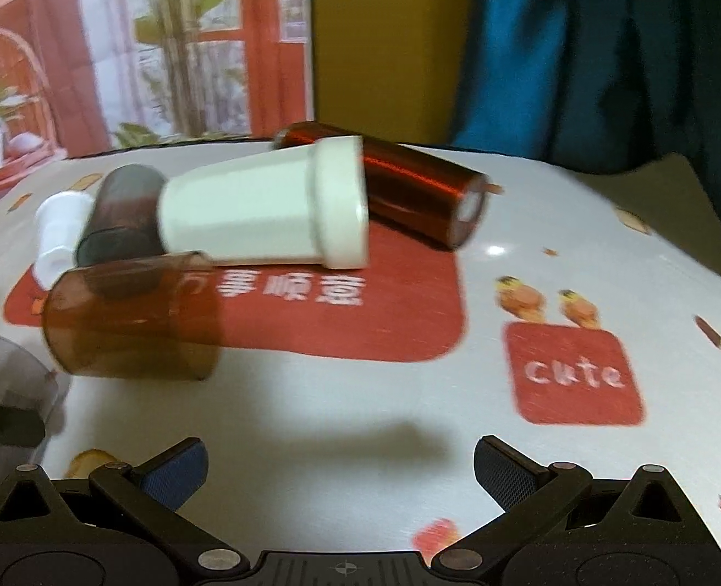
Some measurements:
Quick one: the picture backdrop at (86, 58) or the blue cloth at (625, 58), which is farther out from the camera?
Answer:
That's the picture backdrop.
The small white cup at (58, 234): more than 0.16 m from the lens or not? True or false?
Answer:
True
